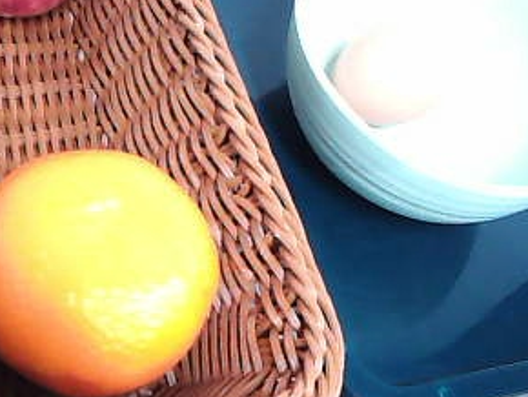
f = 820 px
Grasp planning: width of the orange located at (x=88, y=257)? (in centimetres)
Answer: 7.3 centimetres
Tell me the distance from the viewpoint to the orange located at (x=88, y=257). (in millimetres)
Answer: 228 millimetres
